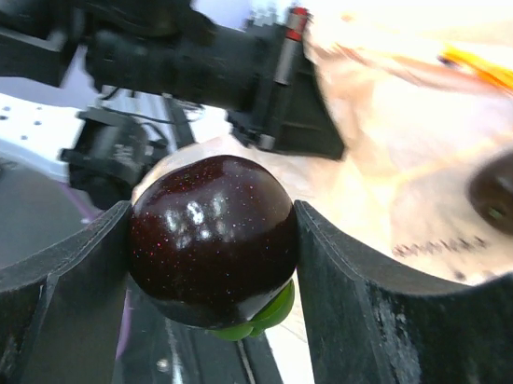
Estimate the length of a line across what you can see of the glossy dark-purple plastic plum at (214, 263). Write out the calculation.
Real size ~ 6.1 cm
Edges: (214, 157), (214, 332)
Size in pixels = 332 - 157 = 175 px
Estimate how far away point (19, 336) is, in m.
0.062
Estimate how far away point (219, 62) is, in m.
0.237
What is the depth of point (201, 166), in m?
0.133
